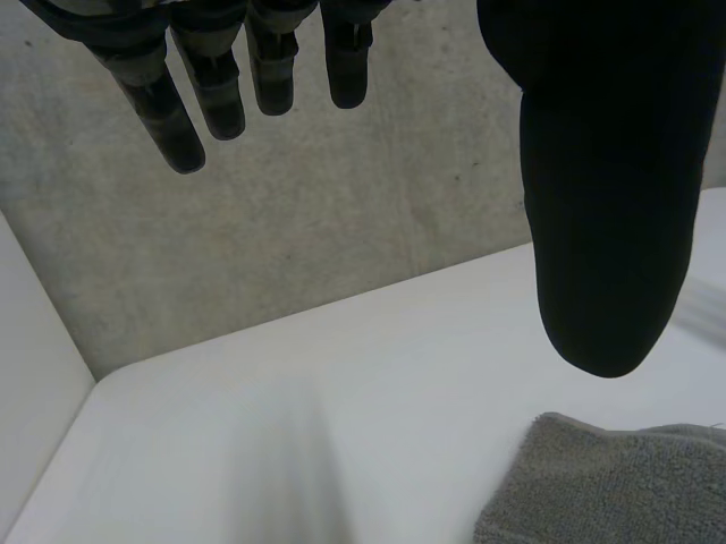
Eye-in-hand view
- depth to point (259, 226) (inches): 27.7
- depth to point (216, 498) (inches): 17.2
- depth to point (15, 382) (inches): 21.0
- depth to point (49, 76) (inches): 22.7
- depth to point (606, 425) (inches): 15.8
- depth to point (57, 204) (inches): 24.7
